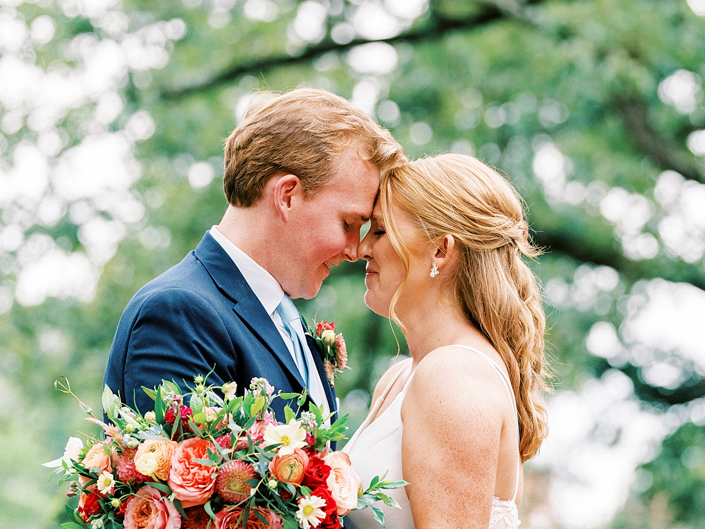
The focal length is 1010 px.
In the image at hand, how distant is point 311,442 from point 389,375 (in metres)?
1.39

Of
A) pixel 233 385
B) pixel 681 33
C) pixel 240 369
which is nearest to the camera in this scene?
pixel 233 385

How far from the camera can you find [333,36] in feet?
41.5

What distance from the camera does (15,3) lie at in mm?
11172

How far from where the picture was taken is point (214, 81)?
490 inches

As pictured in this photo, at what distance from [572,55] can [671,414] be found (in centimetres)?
672

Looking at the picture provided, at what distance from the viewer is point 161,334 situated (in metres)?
2.72

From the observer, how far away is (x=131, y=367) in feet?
8.89

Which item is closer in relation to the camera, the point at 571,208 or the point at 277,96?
the point at 277,96

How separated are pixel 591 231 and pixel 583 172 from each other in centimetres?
106

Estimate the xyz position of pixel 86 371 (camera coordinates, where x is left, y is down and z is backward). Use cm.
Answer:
(383, 154, -1471)

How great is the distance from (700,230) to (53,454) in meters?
20.9

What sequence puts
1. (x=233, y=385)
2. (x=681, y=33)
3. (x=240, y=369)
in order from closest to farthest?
(x=233, y=385) → (x=240, y=369) → (x=681, y=33)

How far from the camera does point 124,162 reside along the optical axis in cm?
1250

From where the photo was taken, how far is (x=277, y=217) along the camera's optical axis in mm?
3176

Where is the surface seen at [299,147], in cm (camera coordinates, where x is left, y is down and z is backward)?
(16, -37, -314)

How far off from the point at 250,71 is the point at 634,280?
557 centimetres

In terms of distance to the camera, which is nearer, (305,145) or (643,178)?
(305,145)

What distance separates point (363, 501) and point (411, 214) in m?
1.00

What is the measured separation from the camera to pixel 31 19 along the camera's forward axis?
11102 mm

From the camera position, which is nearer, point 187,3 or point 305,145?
point 305,145

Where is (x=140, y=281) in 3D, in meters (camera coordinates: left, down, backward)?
(2.69, 0.21, -12.91)

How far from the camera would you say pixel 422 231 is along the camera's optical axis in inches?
126
